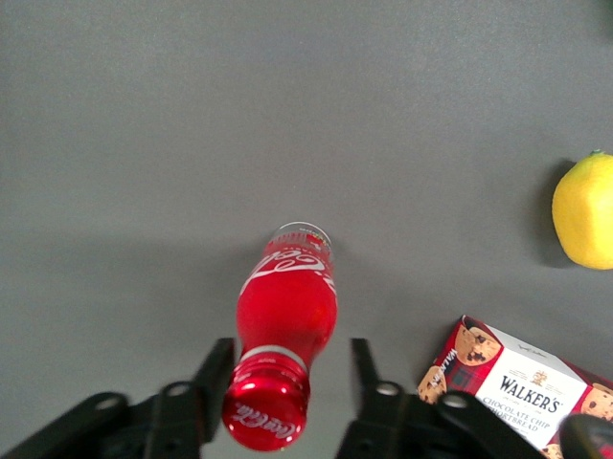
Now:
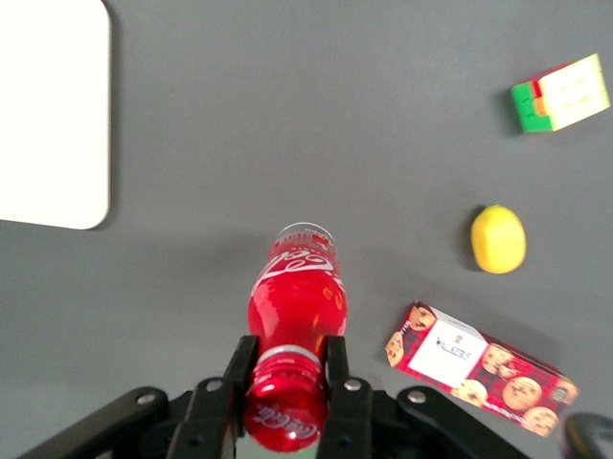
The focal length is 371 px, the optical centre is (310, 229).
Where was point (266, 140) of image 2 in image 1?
[215, 63]
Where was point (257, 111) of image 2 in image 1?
[196, 16]
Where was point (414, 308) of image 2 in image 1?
[462, 329]
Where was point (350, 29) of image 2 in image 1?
out of view
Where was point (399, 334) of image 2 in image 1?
[440, 370]
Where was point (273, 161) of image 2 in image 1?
[227, 98]
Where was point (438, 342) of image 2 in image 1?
[505, 385]
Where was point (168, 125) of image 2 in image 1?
[56, 46]
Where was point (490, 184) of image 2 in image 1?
[583, 123]
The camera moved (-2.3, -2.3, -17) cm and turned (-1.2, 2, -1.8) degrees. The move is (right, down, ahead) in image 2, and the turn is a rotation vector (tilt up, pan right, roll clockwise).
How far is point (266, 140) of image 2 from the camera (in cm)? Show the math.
Match in image 1: (215, 63)
Lens distortion: small
Without the rotation = (215, 63) rotated by (1.2, -2, 1.8) degrees = (206, 49)
Disparity in y = 49 - 140 = -91 px
Pixels from centre = 49 - 229 = -180 px
Depth = (focal length * move down - pixels from centre * move ahead) / disparity = (371 * (-2.3) - (-180) * (-17)) / (-91) = (-853.3 - 3060) / (-91) = -3913.3 / (-91) = 43.0 cm
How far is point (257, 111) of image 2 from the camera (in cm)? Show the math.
Match in image 1: (196, 16)
Lens distortion: small
Without the rotation = (196, 16) rotated by (1.2, -2, 1.8) degrees = (187, -1)
Disparity in y = -1 - 111 = -112 px
Pixels from centre = -1 - 229 = -230 px
Depth = (focal length * move down - pixels from centre * move ahead) / disparity = (371 * (-2.3) - (-230) * (-17)) / (-112) = (-853.3 - 3910) / (-112) = -4763.3 / (-112) = 42.5 cm
